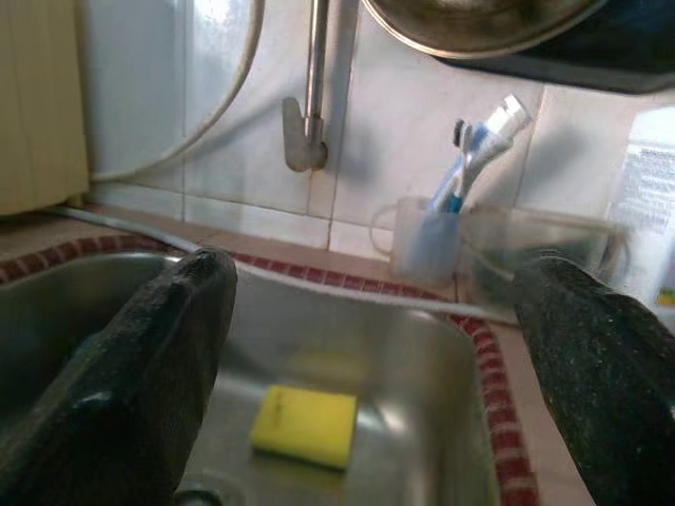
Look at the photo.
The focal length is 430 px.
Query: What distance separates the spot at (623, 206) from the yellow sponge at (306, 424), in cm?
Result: 35.2 cm
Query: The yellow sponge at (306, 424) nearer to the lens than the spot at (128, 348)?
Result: No
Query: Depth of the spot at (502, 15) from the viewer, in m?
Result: 0.342 m
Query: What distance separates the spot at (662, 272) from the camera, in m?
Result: 0.342 m
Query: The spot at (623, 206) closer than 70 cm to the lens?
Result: Yes
